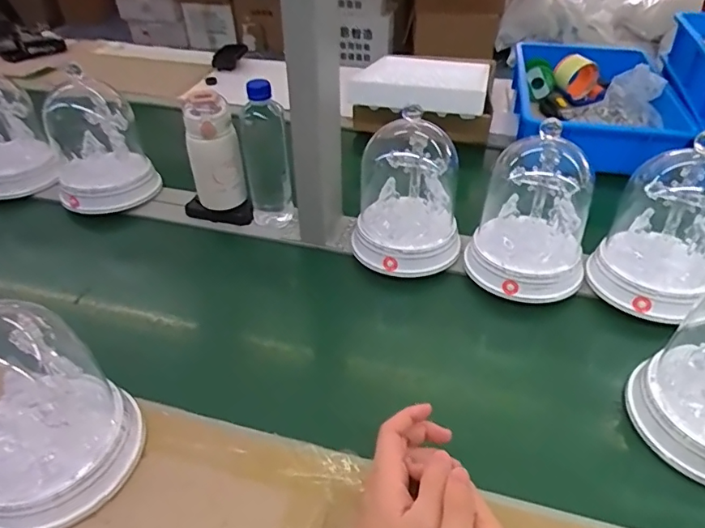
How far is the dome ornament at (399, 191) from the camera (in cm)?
67.4
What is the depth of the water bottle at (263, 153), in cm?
72.7
